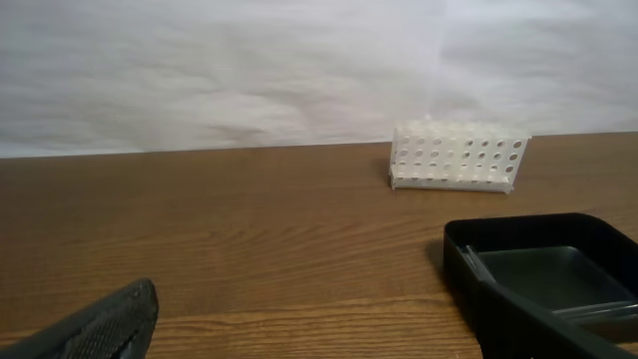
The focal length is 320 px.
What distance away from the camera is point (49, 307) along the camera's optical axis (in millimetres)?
306

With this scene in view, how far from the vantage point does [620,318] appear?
262 mm

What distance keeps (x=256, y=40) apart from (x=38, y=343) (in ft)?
1.801

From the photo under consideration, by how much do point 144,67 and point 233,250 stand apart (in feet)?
1.237

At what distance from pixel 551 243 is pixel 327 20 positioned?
0.454 m

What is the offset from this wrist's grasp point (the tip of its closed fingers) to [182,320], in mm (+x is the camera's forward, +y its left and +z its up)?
(195, 119, -92)

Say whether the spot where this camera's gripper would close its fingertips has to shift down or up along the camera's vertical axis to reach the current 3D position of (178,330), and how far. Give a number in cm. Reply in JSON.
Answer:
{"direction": "down", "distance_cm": 9.7}

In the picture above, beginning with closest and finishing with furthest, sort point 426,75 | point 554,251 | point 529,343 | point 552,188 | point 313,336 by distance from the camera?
1. point 529,343
2. point 313,336
3. point 554,251
4. point 552,188
5. point 426,75

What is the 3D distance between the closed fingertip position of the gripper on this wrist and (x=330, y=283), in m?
0.244

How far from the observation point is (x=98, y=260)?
362 millimetres

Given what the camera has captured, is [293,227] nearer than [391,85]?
Yes

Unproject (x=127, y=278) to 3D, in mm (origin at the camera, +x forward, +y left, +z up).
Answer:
(337, 196, -104)

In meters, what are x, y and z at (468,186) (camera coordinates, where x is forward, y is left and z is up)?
(0.493, -0.237, -0.010)

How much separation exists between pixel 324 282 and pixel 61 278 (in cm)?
27.8

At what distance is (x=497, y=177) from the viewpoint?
0.485 m

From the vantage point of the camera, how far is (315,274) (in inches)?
13.36

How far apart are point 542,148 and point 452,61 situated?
0.252 m

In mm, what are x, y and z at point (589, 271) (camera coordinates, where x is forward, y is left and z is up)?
(341, -295, -98)

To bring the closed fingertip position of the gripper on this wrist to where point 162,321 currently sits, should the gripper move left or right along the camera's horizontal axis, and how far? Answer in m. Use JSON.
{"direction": "left", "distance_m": 0.137}

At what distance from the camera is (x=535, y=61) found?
0.602 meters

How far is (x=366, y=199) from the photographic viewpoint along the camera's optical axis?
46.9 cm

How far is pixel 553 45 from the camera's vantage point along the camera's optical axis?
59.0 cm

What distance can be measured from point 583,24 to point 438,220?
488 mm

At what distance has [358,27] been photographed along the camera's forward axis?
54.4 centimetres

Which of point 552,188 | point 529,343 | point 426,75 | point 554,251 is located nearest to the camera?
point 529,343

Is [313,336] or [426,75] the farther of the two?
[426,75]

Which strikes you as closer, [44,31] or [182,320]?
[182,320]
